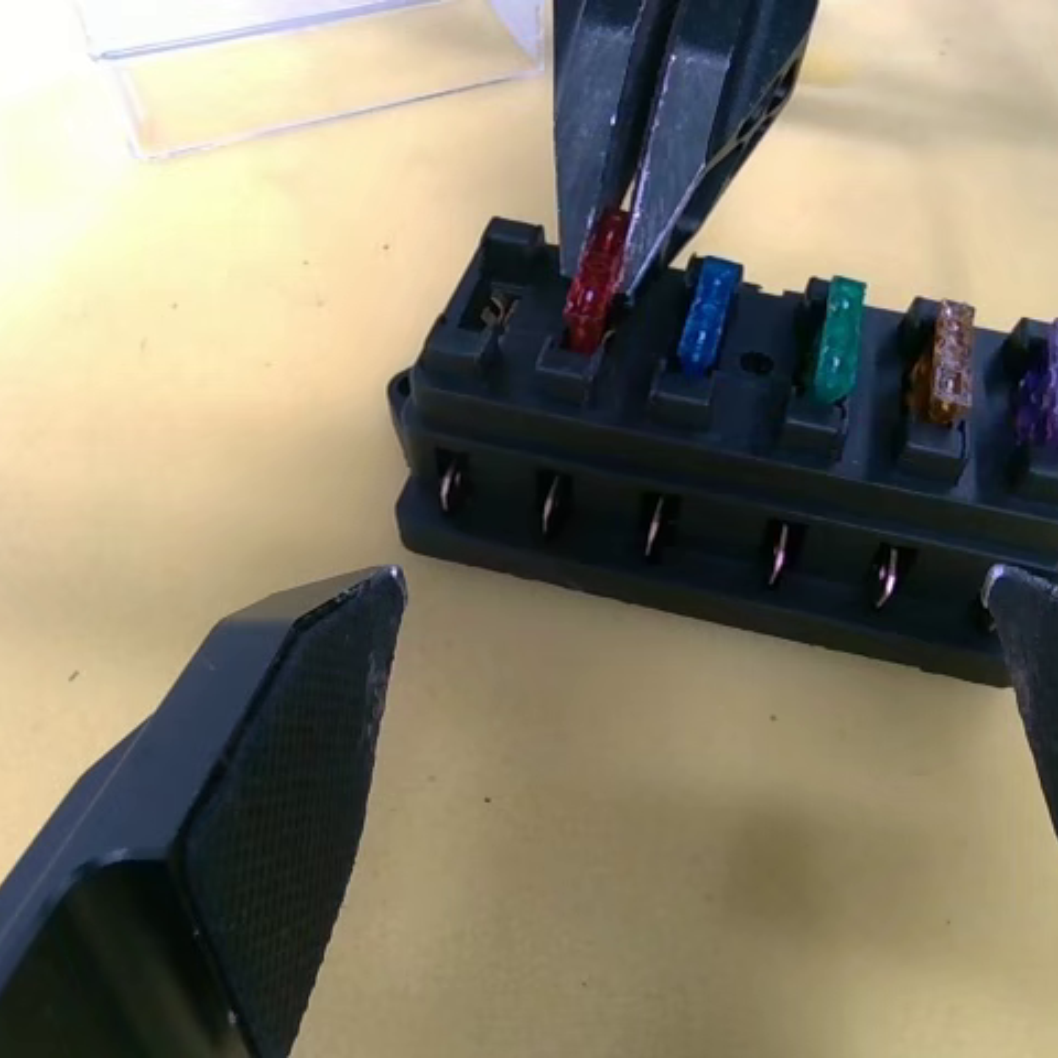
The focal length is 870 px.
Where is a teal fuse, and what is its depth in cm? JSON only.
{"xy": [838, 351], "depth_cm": 11.9}
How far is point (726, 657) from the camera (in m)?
0.134
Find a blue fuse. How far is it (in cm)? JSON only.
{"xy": [719, 276], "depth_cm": 12.4}
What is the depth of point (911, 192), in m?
0.199
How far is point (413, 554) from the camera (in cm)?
13.9
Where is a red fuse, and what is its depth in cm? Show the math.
Location: (602, 263)
Opposite edges: (576, 351), (615, 211)
Size in the image = sqrt((615 - 576)^2 + (351 - 211)^2) = 145 px
Real size ≈ 2.0 cm
Distance from the camera = focal length * real size / size in the image = 870 * 2.0 / 145 = 12.0 cm
